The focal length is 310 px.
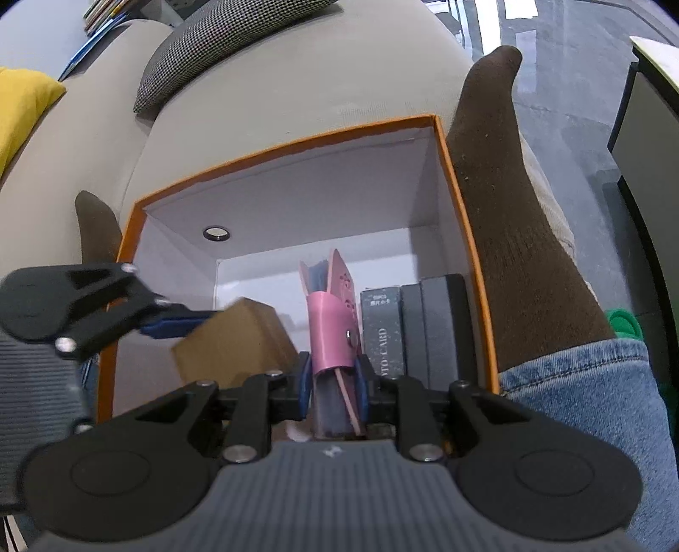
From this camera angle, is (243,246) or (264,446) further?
(243,246)

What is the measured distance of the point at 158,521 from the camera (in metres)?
0.034

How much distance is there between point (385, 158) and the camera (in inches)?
6.87

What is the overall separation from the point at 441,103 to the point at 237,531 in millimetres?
329

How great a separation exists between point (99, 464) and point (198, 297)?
0.234 meters

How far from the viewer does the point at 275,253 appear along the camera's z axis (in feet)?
0.893

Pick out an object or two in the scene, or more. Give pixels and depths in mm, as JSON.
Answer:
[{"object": "pink card wallet", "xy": [331, 331], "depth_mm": 130}, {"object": "beige sofa", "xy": [297, 85], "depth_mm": 343}]

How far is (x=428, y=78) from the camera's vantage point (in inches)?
10.46

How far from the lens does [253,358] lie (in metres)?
0.151

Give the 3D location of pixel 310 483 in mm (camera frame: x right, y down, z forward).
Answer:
(-4, 36, 49)

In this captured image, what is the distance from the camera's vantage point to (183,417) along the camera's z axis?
2.56 inches

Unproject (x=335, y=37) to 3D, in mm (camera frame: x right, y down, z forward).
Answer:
(8, -376, 356)

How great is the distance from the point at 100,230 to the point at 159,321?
33.8 cm

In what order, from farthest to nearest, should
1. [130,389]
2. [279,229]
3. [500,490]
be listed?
1. [279,229]
2. [130,389]
3. [500,490]

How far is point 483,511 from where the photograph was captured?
38mm

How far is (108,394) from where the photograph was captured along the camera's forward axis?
162 mm

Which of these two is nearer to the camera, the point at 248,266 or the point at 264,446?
the point at 264,446

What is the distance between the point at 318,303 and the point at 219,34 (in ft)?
1.933
